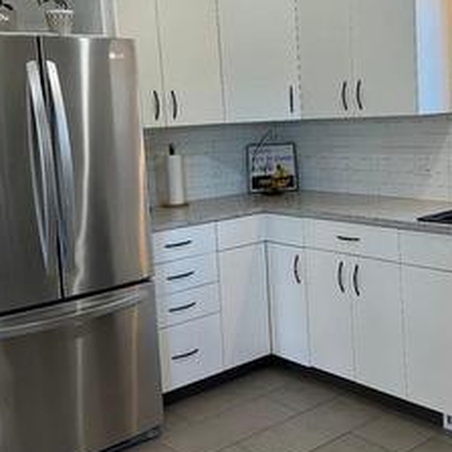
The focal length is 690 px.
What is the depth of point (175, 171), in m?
3.927
